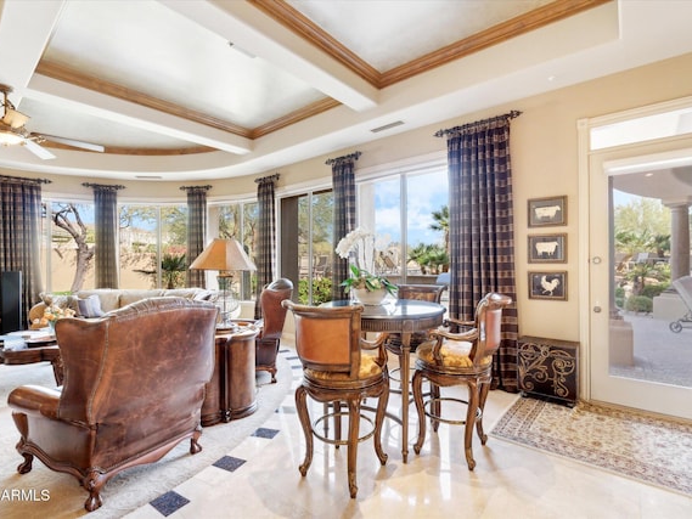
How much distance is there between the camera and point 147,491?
201 cm

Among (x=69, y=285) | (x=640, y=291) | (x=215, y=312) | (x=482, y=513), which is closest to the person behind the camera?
(x=482, y=513)

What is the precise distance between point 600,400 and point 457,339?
1979 millimetres

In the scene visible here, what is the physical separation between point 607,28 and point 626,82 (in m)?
0.65

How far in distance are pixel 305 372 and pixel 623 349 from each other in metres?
2.81

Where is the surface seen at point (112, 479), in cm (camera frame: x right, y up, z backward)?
(-140, -132, -213)

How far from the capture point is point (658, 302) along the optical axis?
9.47 feet

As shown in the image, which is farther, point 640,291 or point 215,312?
point 640,291

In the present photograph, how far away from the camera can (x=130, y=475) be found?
7.06 feet

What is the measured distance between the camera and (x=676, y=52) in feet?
8.82

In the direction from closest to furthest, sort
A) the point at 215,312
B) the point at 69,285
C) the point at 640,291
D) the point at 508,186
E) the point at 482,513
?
the point at 482,513, the point at 215,312, the point at 640,291, the point at 508,186, the point at 69,285

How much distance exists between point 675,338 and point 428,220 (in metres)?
2.54

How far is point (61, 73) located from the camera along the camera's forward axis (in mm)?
3630

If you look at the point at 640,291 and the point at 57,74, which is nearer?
the point at 640,291

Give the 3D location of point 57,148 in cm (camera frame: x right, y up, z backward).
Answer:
(-493, 189, -607)

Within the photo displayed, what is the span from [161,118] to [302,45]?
2.47m

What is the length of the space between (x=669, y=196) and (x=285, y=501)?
11.9 ft

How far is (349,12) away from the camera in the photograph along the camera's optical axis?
2760mm

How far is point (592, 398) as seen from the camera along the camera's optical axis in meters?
3.10

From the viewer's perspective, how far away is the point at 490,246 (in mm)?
3536

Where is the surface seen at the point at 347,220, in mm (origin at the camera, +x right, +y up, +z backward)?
(23, 542, -4875)

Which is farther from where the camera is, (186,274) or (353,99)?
(186,274)

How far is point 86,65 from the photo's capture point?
3530mm
